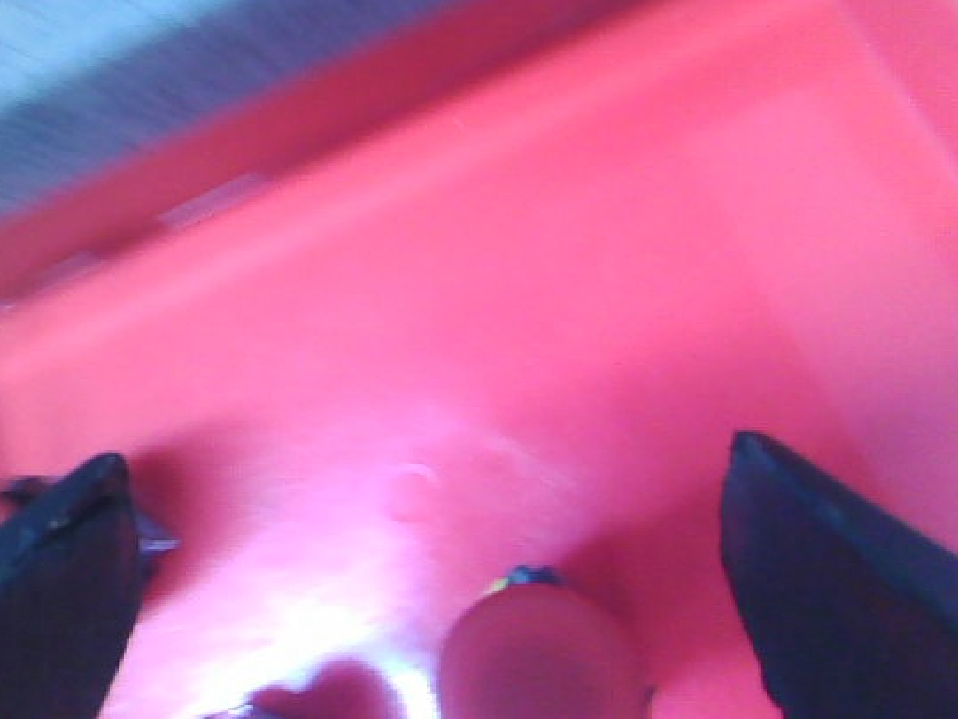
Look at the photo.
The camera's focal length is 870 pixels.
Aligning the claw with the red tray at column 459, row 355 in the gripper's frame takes 0.7 centimeters to the right and 3.8 centimeters down.
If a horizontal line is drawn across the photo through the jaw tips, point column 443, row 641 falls below it.
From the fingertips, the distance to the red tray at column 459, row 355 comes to 13.2 centimeters.
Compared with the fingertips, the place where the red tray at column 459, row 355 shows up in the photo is higher.
